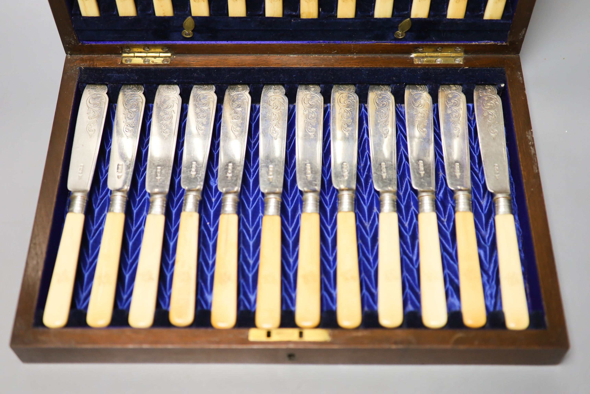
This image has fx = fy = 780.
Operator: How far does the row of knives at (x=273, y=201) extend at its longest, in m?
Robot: About 0.351 m
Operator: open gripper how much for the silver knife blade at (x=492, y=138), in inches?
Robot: About 0.9 in
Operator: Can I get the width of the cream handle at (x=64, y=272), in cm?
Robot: About 1.6 cm
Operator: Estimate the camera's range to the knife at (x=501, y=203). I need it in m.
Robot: About 0.618 m
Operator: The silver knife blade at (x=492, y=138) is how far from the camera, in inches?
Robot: About 25.4 in
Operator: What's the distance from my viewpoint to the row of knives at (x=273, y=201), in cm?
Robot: About 61.7 cm
